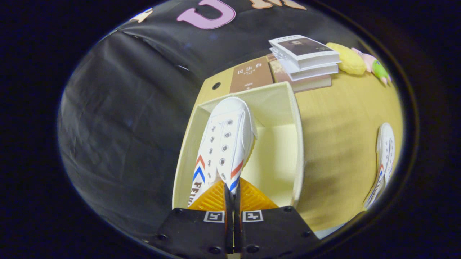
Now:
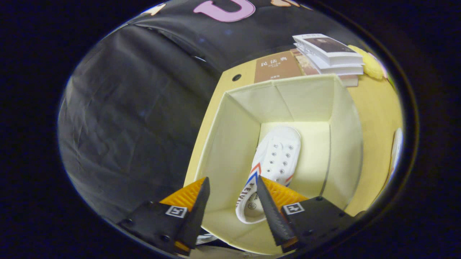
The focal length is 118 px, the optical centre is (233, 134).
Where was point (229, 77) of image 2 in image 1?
[209, 85]
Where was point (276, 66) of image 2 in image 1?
[250, 73]
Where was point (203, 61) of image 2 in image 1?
[186, 70]
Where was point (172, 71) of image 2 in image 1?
[156, 81]
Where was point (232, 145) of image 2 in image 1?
hidden
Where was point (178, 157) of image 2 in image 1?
[166, 164]
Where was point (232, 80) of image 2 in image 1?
[212, 88]
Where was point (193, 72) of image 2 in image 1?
[176, 82]
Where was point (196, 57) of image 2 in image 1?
[179, 66]
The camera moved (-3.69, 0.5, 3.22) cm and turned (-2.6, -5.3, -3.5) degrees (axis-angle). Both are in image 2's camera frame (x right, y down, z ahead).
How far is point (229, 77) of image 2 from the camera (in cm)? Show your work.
In image 1: (209, 85)
Lens distortion: too large to triangulate
Depth ≈ 57.6 cm
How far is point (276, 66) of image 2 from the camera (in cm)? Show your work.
In image 1: (250, 73)
Lens distortion: too large to triangulate
Depth ≈ 33.8 cm
